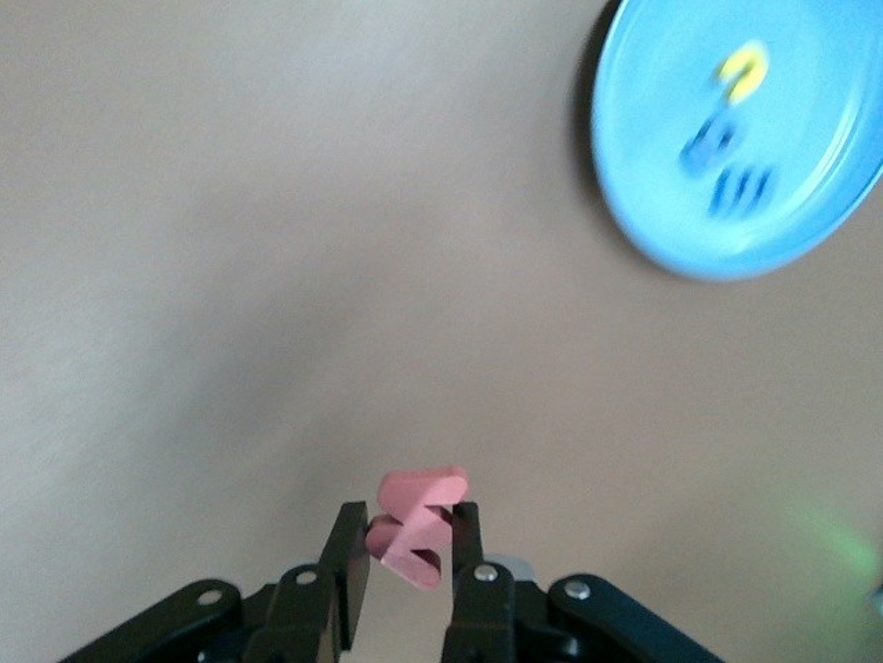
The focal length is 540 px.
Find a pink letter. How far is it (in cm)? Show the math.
Position in the image: (418, 522)
Edges: (397, 574), (430, 468)
Size in pixels = sqrt((430 - 397)^2 + (574 - 468)^2) = 111 px
Actual size ≈ 3.3 cm
Distance from the camera = focal length * actual size / size in pixels = 540 * 3.3 / 111 = 16.1 cm
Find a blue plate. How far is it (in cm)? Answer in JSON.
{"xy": [649, 207], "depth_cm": 31.5}
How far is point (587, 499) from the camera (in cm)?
39.9
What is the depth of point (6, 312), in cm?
27.6
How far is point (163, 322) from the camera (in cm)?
29.4
